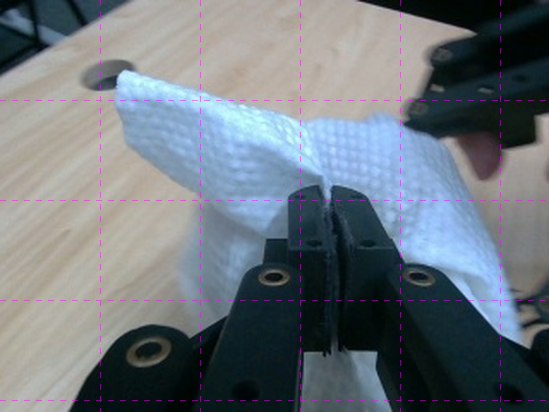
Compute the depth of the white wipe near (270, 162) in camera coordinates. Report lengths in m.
0.106

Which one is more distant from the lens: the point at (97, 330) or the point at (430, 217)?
point at (97, 330)

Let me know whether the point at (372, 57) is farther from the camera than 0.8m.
no

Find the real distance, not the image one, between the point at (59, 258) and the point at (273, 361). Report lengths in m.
0.231

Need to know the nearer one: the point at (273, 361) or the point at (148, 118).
point at (273, 361)

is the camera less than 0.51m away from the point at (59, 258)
yes

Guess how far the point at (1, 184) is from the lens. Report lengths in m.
0.278

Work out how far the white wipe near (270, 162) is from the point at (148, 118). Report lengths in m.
0.036

